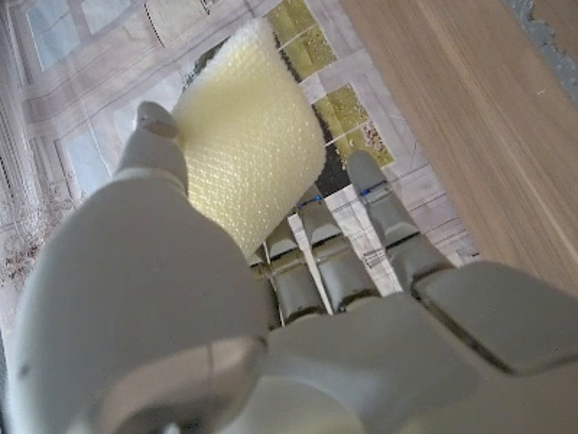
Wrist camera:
In this image, the depth of the spot at 304,20 is roughly 60.9 centimetres.
In this image, the depth of the spot at 565,80 is roughly 28.7 centimetres.
In this image, the depth of the spot at 510,249 is roughly 44.2 centimetres.
In this image, the depth of the spot at 16,65 is roughly 67.2 centimetres.
In this image, the depth of the spot at 559,28 is roughly 27.5 centimetres.
In this image, the depth of the spot at 253,5 is roughly 62.7 centimetres.
From the lens, the spot at 471,38 is about 35.7 centimetres away.
distance from the spot at 304,20 to the spot at 471,38 is roughly 33.6 centimetres
